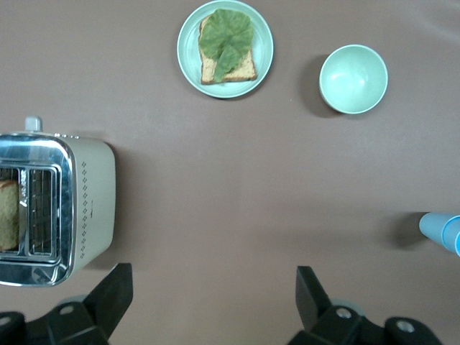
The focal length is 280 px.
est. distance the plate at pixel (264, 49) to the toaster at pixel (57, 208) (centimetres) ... 49.5
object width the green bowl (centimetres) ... 13.3
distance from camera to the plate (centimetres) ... 58.5
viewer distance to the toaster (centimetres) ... 44.3
